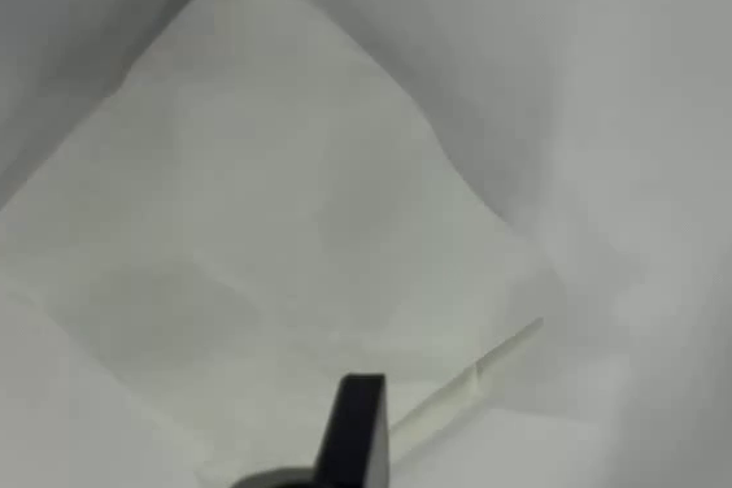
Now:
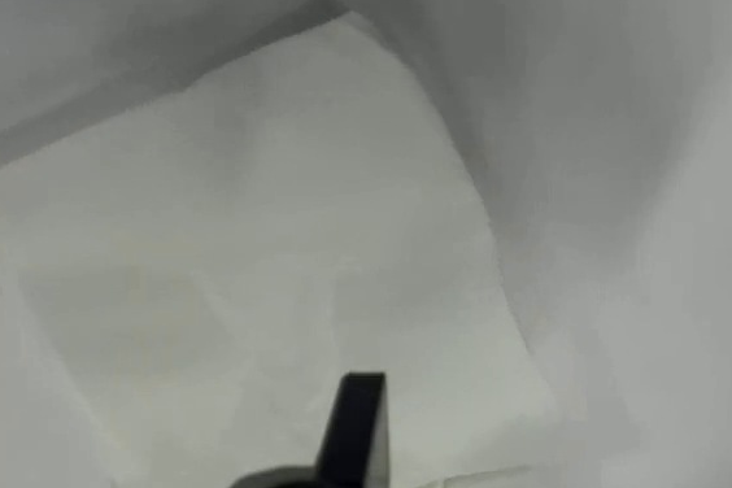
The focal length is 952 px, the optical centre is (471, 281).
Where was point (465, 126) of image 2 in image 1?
[371, 34]
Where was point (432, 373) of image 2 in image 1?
[426, 272]
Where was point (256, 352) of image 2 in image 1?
[268, 306]
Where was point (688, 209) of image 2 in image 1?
[597, 39]
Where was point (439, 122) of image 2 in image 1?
[348, 38]
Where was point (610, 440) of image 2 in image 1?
[608, 282]
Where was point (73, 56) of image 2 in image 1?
[19, 92]
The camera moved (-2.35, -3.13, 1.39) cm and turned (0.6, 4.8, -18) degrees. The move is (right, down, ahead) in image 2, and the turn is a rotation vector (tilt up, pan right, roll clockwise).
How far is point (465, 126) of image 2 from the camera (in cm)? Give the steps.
Match in image 1: (371, 34)
Lens distortion: small
Corrected for the turn = (371, 34) rotated by (-0.6, -4.8, 18) degrees = (372, 11)
Disparity in y = 11 − 126 = -115 px
Pixels from centre = 11 − 281 = -270 px
Depth = (focal length × move down − pixels from centre × move ahead) ÷ disparity = (952 × (-3.13) − (-270) × 1.39) ÷ (-115) = (-2979.76 − (-375.3)) ÷ (-115) = -2604.46 ÷ (-115) = 22.6 cm
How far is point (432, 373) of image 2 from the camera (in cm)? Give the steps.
Match in image 1: (426, 272)
Lens distortion: small
Corrected for the turn = (426, 272) rotated by (-0.6, -4.8, 18) degrees = (350, 256)
Disparity in y = 256 − 373 = -117 px
Pixels from centre = 256 − 281 = -25 px
Depth = (focal length × move down − pixels from centre × move ahead) ÷ disparity = (952 × (-3.13) − (-25) × 1.39) ÷ (-117) = (-2979.76 − (-34.75)) ÷ (-117) = -2945.01 ÷ (-117) = 25.2 cm
